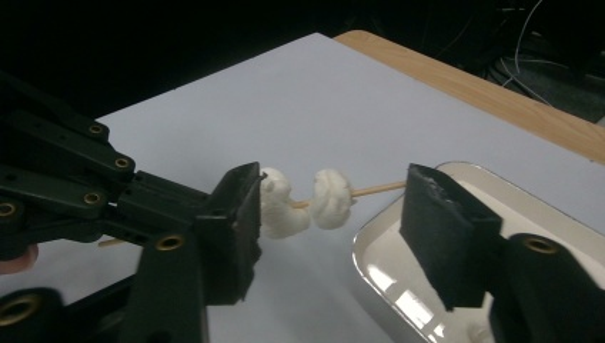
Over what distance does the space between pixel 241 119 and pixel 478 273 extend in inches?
12.68

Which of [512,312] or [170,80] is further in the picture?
[170,80]

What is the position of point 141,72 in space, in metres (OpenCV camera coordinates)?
(-0.258, -0.159, 0.497)

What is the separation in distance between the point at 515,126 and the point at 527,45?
5.562 ft

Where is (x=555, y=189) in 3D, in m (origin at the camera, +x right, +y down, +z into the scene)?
(0.223, 0.016, 0.271)

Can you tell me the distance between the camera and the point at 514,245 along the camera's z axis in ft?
0.219

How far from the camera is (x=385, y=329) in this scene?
201mm

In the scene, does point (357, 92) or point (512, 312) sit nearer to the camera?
point (512, 312)

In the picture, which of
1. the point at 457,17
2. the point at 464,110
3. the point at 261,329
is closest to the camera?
the point at 261,329

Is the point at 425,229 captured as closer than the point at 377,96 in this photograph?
Yes

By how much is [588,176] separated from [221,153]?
1.138 ft

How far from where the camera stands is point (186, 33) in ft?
1.682

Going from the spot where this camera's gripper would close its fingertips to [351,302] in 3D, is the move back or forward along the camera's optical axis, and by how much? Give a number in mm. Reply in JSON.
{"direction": "forward", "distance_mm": 102}

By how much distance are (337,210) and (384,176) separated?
191 mm

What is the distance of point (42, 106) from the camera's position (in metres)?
0.122

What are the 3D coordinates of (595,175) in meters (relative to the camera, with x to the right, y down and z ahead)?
(0.266, 0.004, 0.279)

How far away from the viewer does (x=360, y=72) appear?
16.64 inches

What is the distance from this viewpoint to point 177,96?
402 mm

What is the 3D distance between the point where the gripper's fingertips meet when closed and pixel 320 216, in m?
0.010

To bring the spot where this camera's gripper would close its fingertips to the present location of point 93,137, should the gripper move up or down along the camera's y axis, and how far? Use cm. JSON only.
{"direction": "up", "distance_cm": 2.0}

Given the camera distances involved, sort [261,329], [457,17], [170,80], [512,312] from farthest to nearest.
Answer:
[457,17], [170,80], [261,329], [512,312]

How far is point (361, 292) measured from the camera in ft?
0.717

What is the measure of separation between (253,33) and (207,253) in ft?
1.934

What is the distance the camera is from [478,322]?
199mm

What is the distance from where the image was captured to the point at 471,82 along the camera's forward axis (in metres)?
0.430

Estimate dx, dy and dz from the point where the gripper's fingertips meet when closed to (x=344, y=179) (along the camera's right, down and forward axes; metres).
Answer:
(0.007, -0.003, 0.005)

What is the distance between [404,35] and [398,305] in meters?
1.404
